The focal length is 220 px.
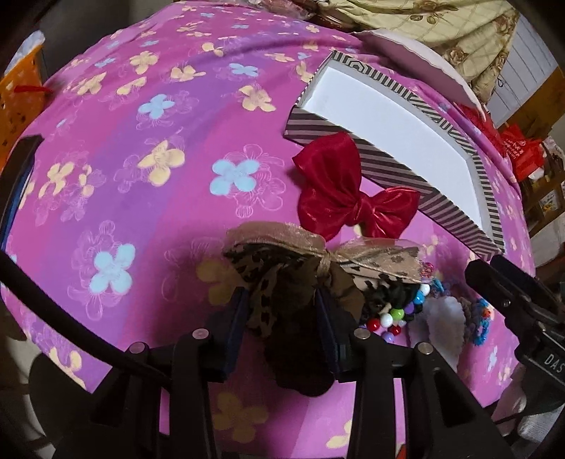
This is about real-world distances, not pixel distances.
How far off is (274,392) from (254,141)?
19.2 cm

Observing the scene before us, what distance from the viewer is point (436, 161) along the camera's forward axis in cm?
25.1

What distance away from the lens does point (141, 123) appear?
0.502 feet

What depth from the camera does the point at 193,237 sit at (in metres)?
0.134

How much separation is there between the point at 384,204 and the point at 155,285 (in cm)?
17.4

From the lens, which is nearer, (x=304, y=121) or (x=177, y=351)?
(x=177, y=351)

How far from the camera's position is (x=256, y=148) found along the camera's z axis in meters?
0.172

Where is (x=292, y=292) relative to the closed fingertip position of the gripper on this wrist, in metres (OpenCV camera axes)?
(0.005, -0.005, -0.019)

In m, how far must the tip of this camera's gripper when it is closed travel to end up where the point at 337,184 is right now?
0.086

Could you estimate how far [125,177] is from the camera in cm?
13.3

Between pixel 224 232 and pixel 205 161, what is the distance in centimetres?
6.2

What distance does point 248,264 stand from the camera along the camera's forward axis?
0.123m

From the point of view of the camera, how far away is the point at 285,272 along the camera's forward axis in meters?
0.116

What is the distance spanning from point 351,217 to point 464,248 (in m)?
0.190

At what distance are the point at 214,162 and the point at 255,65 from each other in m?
0.191

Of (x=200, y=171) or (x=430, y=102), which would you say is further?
(x=430, y=102)

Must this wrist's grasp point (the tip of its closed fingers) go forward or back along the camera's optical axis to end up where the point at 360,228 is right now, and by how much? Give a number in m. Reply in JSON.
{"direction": "forward", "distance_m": 0.039}

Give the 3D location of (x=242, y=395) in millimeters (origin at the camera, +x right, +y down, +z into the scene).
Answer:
(-25, 98, 107)

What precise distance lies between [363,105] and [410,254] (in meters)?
0.232

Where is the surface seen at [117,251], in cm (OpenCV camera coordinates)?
(-11.2, 1.0, 11.6)

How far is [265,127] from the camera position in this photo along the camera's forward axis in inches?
7.22

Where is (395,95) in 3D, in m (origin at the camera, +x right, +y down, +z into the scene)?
(0.190, -0.239, 0.272)

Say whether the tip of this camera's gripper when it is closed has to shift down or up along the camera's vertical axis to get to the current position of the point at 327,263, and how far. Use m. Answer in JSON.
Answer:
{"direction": "up", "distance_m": 0.020}

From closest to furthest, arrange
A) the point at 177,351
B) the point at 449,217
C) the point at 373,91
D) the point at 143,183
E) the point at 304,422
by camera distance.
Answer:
the point at 177,351 < the point at 304,422 < the point at 143,183 < the point at 449,217 < the point at 373,91

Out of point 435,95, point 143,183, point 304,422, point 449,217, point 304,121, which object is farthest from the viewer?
point 435,95

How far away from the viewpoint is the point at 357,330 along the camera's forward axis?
0.076 m

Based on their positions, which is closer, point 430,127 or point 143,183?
point 143,183
